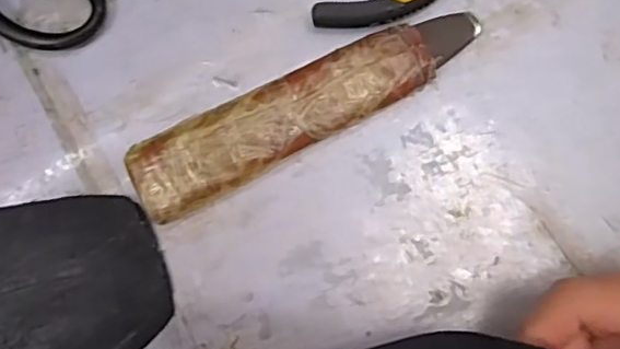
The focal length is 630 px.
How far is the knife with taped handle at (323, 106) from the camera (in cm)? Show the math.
Edge pixels: (135, 193), (479, 21)
True span ≈ 19.5 cm
Apparent span = √((479 - 135)² + (193 - 21)²) = 385 px
Distance = focal length · true span / apparent span = 630 · 19.5 / 385 = 31.9 cm
